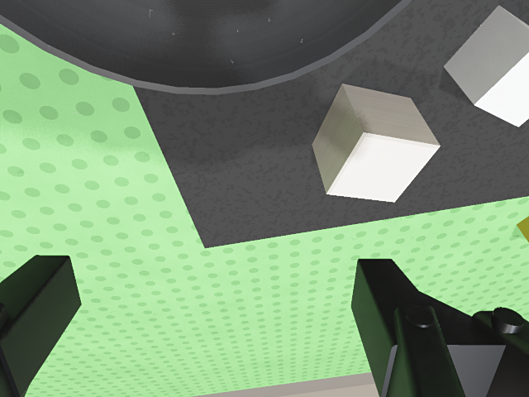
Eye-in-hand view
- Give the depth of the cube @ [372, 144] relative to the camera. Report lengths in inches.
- Around 6.9 in.
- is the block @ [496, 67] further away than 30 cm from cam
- No.
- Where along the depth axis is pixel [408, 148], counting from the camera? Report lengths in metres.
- Around 0.181 m.
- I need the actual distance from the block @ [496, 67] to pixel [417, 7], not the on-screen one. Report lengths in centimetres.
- Around 4.5 cm.
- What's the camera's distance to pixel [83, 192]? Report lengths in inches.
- Around 9.4 in.
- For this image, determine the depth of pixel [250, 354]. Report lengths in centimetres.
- Around 50.1 cm.
